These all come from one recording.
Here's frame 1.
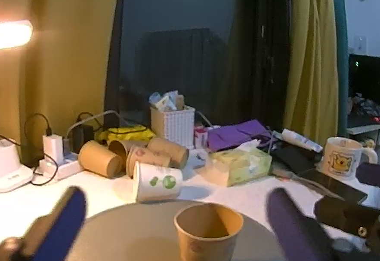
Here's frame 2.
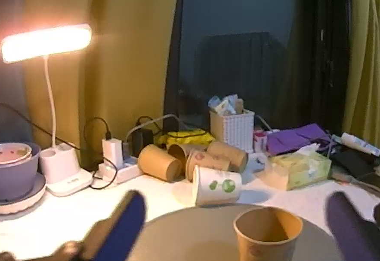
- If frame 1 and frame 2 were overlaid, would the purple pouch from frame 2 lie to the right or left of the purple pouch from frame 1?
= right
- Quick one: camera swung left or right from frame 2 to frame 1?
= right
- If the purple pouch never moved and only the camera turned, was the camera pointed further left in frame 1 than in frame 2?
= no
